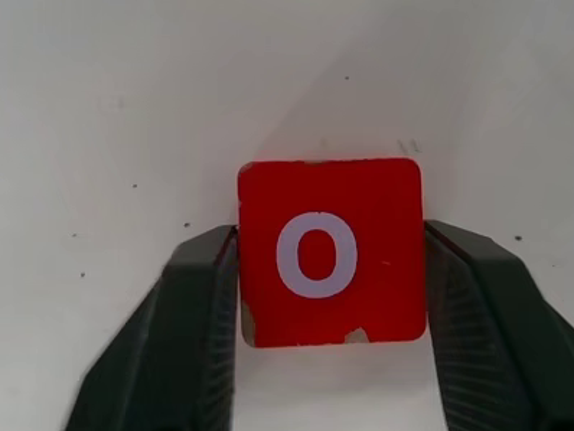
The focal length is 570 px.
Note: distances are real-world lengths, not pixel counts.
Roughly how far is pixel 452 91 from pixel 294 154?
3.3 cm

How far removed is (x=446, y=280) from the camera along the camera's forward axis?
85mm

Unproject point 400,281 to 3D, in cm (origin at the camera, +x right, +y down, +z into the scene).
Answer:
(1.9, 1.1, 9.5)

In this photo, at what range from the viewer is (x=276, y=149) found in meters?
0.109

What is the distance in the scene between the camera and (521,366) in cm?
6.3

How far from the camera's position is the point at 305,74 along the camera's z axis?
108mm

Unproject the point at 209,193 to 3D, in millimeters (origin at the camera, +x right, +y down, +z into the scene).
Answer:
(-15, -4, 110)

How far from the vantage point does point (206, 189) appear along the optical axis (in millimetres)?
110

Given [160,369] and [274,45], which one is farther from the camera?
[274,45]

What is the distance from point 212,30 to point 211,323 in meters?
0.060

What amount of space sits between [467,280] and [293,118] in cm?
4.9

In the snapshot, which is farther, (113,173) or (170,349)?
(113,173)

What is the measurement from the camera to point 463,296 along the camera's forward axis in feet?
0.252

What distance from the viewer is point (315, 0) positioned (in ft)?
0.350

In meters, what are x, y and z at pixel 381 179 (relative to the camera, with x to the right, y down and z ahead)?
(0.016, -0.006, 0.095)

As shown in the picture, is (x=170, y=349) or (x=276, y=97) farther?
(x=276, y=97)

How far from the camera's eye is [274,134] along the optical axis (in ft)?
0.357

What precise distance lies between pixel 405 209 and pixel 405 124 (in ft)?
0.070

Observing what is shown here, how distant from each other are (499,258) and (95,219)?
2.86 inches

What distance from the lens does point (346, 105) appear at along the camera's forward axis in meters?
0.108
